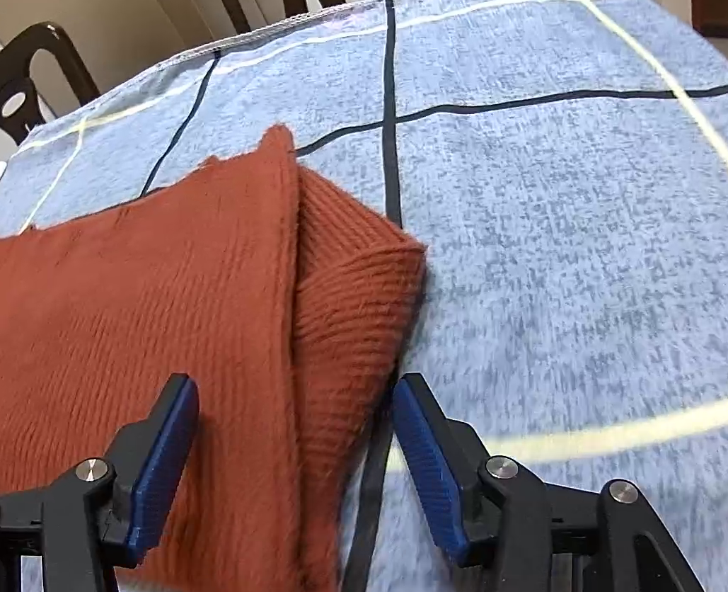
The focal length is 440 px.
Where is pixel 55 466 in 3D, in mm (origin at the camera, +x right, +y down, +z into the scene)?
(-113, 68, 126)

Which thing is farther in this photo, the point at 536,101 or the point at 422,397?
the point at 536,101

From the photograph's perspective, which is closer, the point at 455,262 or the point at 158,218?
the point at 455,262

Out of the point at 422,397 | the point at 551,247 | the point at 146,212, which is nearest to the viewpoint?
the point at 422,397

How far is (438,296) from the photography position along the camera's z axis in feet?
0.470

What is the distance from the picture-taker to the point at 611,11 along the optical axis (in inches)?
9.07

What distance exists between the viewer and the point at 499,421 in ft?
0.371

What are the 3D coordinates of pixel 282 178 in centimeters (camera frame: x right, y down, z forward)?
(-3.3, -4.9, 17.5)

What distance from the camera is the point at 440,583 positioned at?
9.2 centimetres

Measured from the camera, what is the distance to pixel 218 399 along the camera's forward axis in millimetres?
123

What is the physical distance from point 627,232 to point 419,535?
0.118m

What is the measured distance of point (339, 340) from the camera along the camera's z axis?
0.410ft

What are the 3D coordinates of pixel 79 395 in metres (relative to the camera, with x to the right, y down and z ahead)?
(-0.111, 0.042, 0.143)

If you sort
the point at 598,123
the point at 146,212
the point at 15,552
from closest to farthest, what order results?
the point at 15,552, the point at 598,123, the point at 146,212

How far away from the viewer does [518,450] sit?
0.351 ft

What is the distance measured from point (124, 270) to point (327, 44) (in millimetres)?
232

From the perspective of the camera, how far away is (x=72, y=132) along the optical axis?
1.212ft

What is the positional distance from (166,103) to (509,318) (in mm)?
343

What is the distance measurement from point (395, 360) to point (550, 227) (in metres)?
0.073

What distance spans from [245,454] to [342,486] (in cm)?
2.8

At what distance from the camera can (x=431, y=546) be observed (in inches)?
3.89

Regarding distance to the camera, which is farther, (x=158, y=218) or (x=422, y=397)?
(x=158, y=218)

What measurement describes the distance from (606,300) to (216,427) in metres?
0.125
